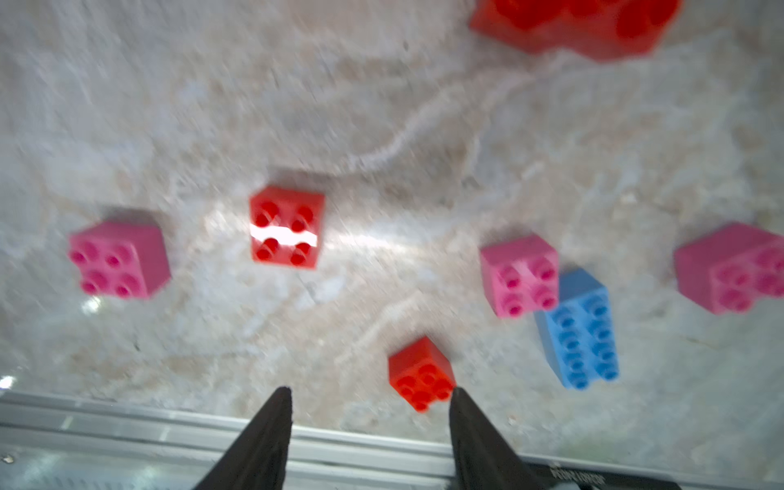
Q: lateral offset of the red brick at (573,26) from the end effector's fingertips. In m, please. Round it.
Just about 0.06 m to the right.
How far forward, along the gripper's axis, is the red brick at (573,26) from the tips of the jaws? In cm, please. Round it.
The red brick at (573,26) is 5 cm ahead.
